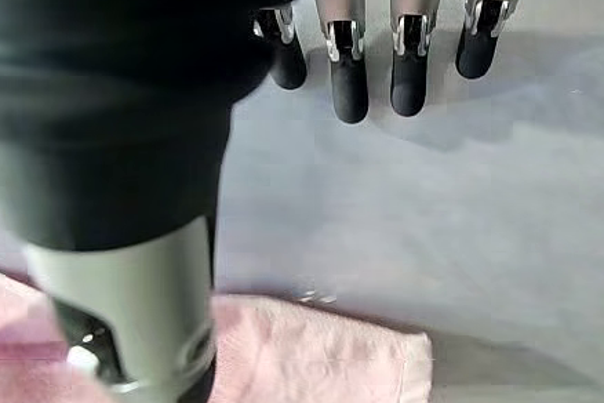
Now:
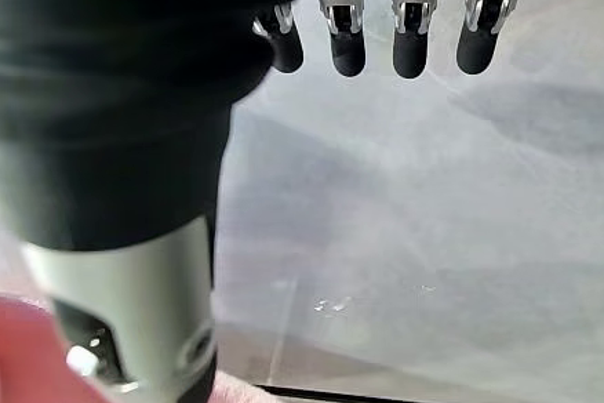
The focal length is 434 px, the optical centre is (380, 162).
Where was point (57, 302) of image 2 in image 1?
on the gripper
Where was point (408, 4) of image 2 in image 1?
on the gripper
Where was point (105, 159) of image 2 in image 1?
on the gripper
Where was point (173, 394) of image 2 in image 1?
on the gripper
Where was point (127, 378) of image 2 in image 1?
on the gripper
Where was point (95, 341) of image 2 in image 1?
on the gripper
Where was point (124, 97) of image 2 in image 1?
on the gripper
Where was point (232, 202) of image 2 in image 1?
hidden
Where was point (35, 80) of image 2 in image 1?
on the gripper
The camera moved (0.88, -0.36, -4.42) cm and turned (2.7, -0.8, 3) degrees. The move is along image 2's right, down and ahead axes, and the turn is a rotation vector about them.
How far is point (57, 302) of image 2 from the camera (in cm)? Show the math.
Match in image 1: it moves with the camera, so can't triangulate
Estimated depth ~ 6.1 cm
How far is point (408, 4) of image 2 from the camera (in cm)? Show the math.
Match in image 1: it moves with the camera, so can't triangulate
Estimated depth ~ 14.5 cm
